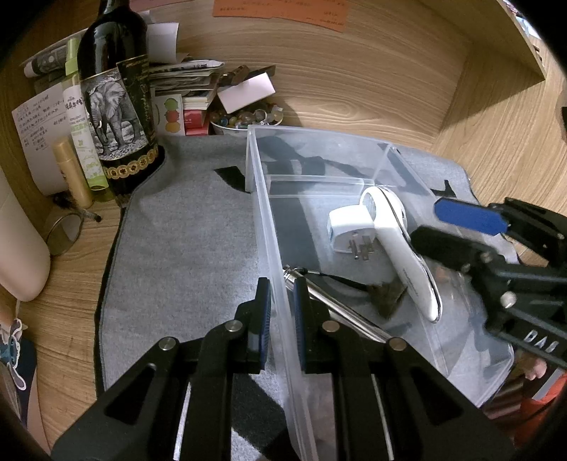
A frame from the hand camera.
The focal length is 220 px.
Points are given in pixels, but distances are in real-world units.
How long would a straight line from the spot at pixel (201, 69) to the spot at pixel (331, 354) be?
Around 271 mm.
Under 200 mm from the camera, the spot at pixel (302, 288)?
Yes.
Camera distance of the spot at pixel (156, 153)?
Around 188 mm.
